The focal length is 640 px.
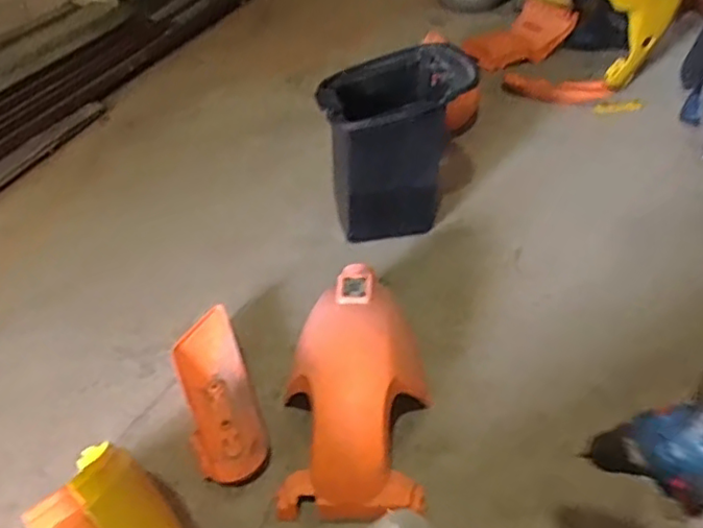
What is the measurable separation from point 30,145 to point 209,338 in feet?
3.139

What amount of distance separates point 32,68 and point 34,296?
3.685 feet

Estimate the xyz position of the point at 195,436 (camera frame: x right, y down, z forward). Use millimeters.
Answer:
(-246, 272, 1008)

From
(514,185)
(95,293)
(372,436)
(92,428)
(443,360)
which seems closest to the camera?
(372,436)

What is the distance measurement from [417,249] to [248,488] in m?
0.622

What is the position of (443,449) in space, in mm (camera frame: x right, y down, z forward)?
(144, 289, 1001)

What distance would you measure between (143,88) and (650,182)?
4.849ft

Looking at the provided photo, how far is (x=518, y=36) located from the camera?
2.167 m

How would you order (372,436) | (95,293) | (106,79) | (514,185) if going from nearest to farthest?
(372,436) → (95,293) → (514,185) → (106,79)

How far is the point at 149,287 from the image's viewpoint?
1.354m

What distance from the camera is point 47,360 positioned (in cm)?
117.2

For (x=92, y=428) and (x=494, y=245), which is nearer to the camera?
(x=92, y=428)

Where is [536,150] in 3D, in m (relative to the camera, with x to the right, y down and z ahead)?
(0.486, -0.297, 1.681)

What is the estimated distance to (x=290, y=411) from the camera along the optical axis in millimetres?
1040

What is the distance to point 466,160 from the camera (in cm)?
169.8

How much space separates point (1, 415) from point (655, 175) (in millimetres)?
1517

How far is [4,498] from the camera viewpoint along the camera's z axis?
948 millimetres

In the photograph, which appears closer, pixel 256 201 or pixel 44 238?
pixel 44 238

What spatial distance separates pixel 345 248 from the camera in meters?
1.343

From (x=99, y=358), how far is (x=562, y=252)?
3.197 feet

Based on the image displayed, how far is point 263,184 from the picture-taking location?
160.8 centimetres

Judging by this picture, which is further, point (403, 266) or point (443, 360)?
point (403, 266)

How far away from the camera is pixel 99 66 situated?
1.964 metres
